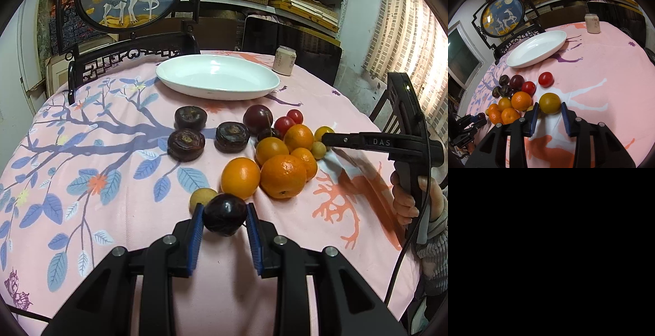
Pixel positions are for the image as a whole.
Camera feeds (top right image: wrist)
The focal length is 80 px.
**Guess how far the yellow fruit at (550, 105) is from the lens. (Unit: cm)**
about 11.1cm

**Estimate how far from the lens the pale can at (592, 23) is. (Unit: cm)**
about 22.0cm

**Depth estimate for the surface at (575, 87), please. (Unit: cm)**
about 14.6cm

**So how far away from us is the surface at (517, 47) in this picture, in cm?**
about 34.4cm

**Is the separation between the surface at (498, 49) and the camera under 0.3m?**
no

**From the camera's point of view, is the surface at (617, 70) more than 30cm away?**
no

